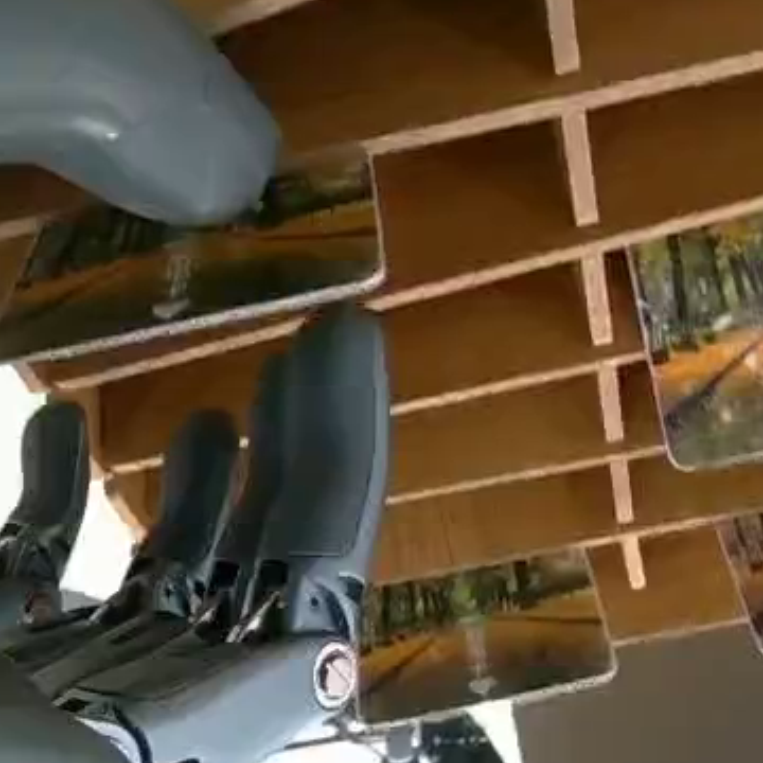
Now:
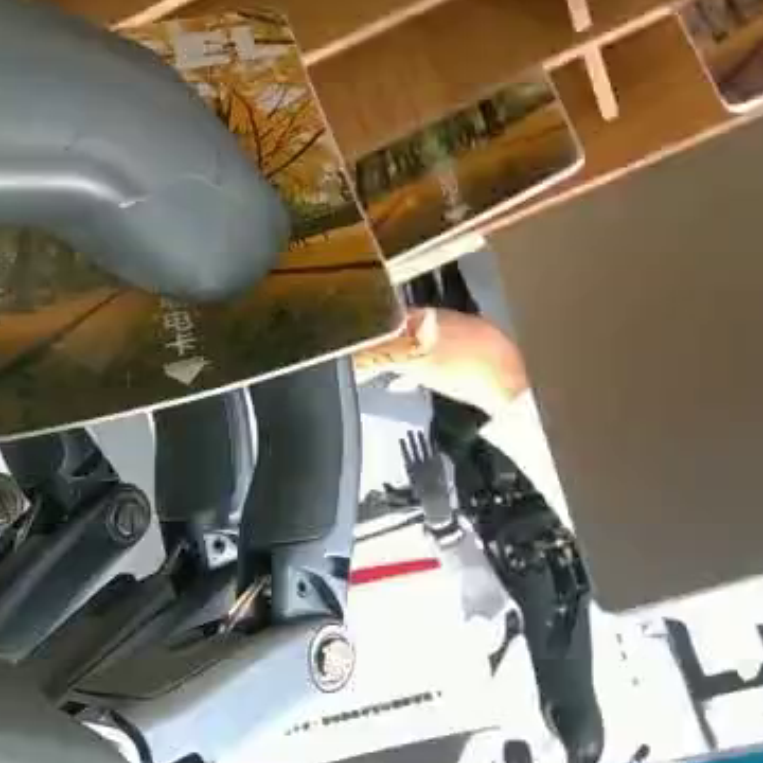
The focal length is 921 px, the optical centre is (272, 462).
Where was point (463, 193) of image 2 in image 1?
[490, 660]
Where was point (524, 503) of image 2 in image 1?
[486, 753]
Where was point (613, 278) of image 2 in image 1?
[616, 665]
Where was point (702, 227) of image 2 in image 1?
[709, 633]
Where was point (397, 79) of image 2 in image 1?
[439, 518]
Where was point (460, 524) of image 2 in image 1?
out of view
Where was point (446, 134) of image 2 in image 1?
[480, 585]
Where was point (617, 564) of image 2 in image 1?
out of view
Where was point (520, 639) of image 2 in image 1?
out of view
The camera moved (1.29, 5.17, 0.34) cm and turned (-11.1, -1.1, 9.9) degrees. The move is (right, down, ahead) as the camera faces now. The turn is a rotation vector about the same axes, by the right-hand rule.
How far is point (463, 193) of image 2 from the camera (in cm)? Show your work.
Same point in image 1: (490, 660)
Lens distortion: small
Without the rotation = (490, 660) rotated by (11.1, 1.1, -9.9) degrees = (520, 439)
Shift in y = 439 − 193 = 246 px
Pixels from centre = 439 − 462 = -23 px
Depth = (focal length × move down − pixels from centre × move ahead) / shift = (921 × 5.17 − (-23) × 0.34) / 246 = (4761.57 − (-7.82)) / 246 = 4769.39 / 246 = 19.4 cm
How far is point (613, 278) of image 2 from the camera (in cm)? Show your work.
Same point in image 1: (616, 665)
Lens distortion: small
Without the rotation = (616, 665) rotated by (11.1, 1.1, -9.9) degrees = (644, 423)
Shift in y = 423 − 278 = 145 px
Pixels from centre = 423 − 462 = -39 px
Depth = (focal length × move down − pixels from centre × move ahead) / shift = (921 × 5.17 − (-39) × 0.34) / 145 = (4761.57 − (-13.26)) / 145 = 4774.83 / 145 = 32.9 cm
